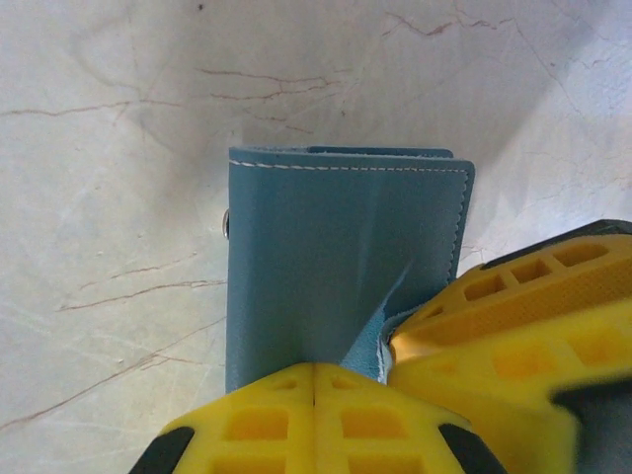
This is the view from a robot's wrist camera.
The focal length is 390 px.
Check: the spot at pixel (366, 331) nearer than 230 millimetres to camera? yes
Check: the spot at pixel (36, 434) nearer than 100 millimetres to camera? yes
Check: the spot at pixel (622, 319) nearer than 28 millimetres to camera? no
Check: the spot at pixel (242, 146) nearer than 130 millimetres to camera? yes
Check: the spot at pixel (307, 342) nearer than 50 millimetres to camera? no
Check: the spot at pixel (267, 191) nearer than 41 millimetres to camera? no
